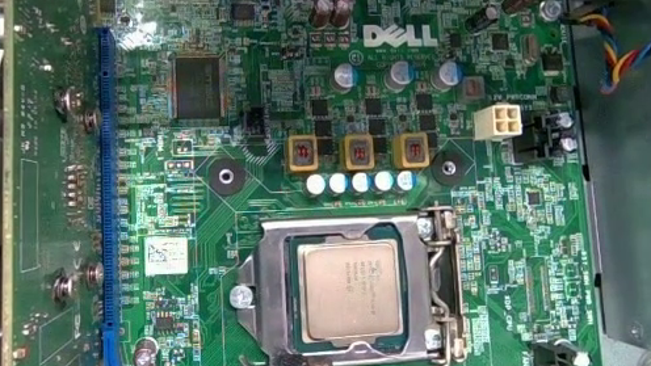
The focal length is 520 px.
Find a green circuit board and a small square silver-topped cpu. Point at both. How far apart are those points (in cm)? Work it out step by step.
Green circuit board: pixel (524, 239), depth: about 17.6 cm
Small square silver-topped cpu: pixel (352, 298), depth: about 16.1 cm
Gap across the image: about 6.3 cm
Depth gap = 17.6 - 16.1 = 1.5 cm
Total distance = sqrt(gap across the image^2 + depth gap^2) = sqrt(6.3^2 + 1.5^2) = 6.5 cm
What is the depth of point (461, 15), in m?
0.182
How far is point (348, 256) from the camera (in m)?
0.162
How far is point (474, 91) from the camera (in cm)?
17.3
